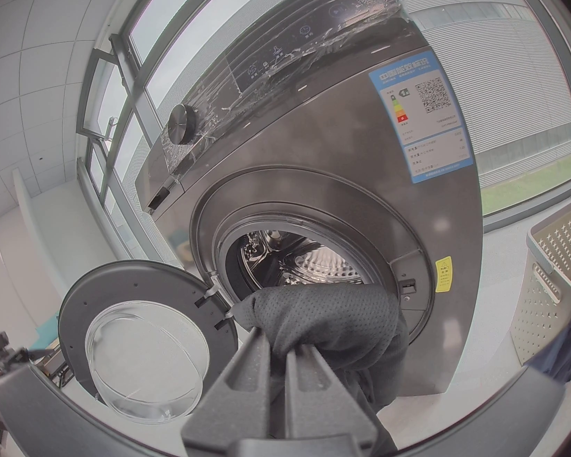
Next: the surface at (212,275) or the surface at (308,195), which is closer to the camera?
the surface at (308,195)
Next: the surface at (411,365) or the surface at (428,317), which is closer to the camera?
the surface at (428,317)
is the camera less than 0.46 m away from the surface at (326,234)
yes
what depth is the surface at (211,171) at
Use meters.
0.239 m
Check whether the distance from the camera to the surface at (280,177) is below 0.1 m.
no
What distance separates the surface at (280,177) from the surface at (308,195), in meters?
0.039 m
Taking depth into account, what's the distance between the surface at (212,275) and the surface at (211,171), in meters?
0.267 m
